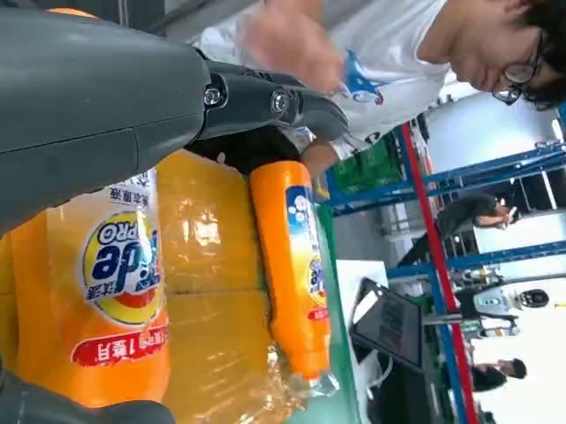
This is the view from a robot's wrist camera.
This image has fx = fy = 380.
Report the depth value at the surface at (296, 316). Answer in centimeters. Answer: 41.9 cm
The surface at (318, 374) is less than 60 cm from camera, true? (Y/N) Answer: Y
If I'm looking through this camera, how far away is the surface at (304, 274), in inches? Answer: 16.9 in
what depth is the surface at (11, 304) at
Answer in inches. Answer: 7.4 in
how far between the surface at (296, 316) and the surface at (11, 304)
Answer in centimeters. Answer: 28.8 cm
